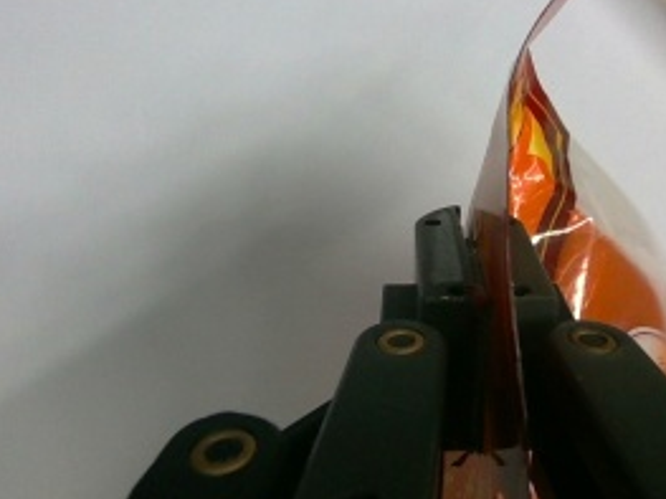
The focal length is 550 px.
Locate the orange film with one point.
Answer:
(548,224)

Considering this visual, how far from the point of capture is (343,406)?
0.204ft

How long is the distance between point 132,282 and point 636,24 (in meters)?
0.26

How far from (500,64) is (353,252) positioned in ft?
0.37

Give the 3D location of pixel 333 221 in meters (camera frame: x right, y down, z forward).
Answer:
(0.001, -0.010, 0.201)

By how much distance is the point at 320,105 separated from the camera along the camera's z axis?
8.46 inches

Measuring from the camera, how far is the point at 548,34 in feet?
0.80

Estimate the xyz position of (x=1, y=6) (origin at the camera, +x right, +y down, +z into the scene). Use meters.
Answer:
(-0.115, -0.086, 0.209)

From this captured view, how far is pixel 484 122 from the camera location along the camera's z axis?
0.734ft

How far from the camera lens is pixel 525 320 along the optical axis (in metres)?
0.08

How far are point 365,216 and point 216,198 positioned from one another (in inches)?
2.07

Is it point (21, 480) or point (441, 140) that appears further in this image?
point (441, 140)

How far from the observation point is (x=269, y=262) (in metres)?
0.19

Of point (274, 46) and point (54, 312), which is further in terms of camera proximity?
point (274, 46)

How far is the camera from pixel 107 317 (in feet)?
0.59

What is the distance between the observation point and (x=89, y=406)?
0.17 metres

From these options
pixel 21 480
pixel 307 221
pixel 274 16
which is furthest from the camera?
pixel 274 16

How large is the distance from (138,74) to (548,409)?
189mm
